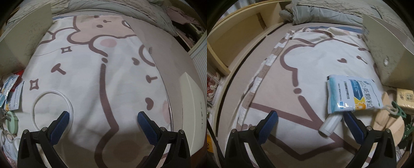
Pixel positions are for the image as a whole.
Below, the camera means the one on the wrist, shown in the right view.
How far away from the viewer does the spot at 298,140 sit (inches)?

Approx. 3.8 inches

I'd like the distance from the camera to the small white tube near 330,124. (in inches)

Approx. 3.8 inches

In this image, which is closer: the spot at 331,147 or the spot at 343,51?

The spot at 331,147

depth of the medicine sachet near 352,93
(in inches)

Approx. 4.0 inches

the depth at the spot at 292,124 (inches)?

Approx. 4.4 inches

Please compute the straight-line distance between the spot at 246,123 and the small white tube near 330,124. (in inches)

Approx. 6.0 inches

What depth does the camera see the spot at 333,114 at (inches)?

Approx. 4.0 inches

